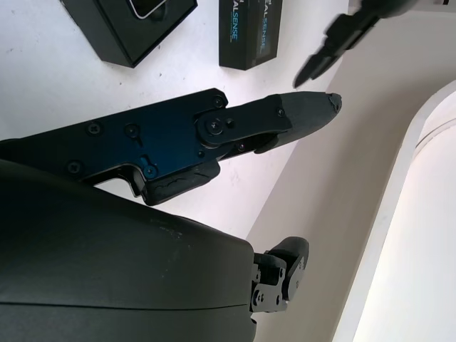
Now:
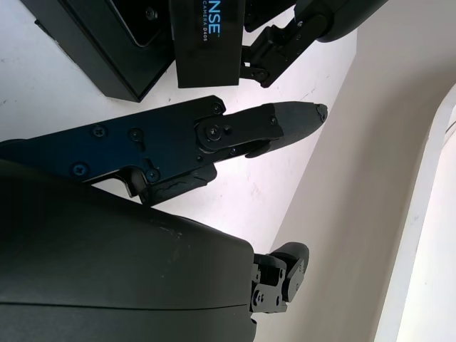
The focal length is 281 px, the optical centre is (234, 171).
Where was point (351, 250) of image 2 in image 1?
[322, 245]
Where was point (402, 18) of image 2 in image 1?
[391, 33]
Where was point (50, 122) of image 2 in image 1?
[49, 76]
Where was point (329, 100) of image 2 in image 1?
hidden
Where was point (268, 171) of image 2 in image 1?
[250, 161]
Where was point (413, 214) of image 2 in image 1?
[380, 214]
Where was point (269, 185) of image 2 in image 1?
[250, 175]
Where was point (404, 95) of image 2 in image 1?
[385, 105]
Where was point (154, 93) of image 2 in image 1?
[148, 66]
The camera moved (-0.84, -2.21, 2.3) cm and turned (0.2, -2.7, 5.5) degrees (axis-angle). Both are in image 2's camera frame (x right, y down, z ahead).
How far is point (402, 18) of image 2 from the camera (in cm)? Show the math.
In image 1: (391, 33)
Lens distortion: small
Without the rotation = (391, 33) rotated by (-0.2, 2.7, -5.5) degrees = (394, 15)
Disparity in x = 394 - 402 = -8 px, too small to triangulate
Depth by eye ≈ 74.6 cm
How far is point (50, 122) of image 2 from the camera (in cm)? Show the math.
In image 1: (49, 76)
Lens distortion: small
Without the rotation = (49, 76) rotated by (-0.2, 2.7, -5.5) degrees = (60, 97)
Disparity in y = 97 - 122 = -25 px
Pixels from centre = 97 - 171 = -74 px
Depth = (focal length · move down - pixels from centre · move ahead) / disparity = (281 · (-2.21) - (-74) · 2.3) / (-25) = (-621.01 - (-170.2)) / (-25) = -450.81 / (-25) = 18.0 cm
